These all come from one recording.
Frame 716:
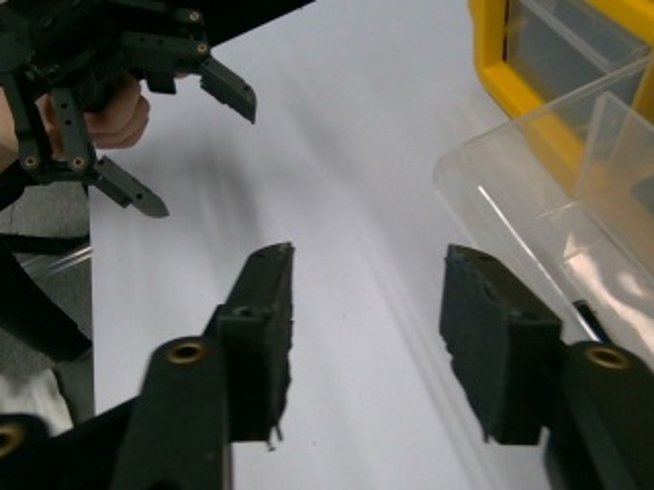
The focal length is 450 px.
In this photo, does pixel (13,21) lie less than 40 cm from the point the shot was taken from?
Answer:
yes
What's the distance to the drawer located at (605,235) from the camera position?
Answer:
25.6 cm
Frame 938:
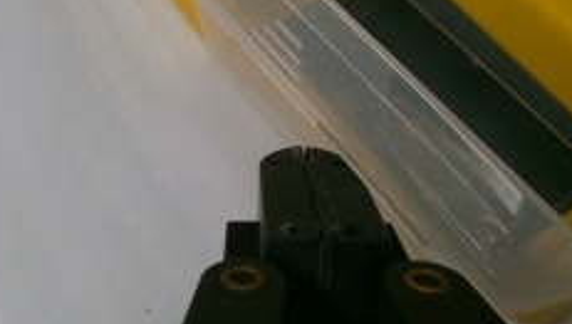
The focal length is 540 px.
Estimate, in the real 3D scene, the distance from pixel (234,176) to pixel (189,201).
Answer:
1.8 cm
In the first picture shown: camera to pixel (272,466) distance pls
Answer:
24.1 cm
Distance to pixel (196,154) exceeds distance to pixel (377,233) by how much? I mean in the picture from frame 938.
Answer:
11.0 cm
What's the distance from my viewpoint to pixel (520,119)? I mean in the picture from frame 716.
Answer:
18.3 cm
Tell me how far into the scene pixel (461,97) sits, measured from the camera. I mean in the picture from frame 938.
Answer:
18.5 cm
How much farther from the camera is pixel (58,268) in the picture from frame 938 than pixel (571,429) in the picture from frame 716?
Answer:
11.2 cm
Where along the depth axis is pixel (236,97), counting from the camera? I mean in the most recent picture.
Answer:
20.0 cm
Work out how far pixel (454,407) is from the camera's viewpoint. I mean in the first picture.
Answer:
23.1 cm
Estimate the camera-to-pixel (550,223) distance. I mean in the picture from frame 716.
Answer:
26.9 cm
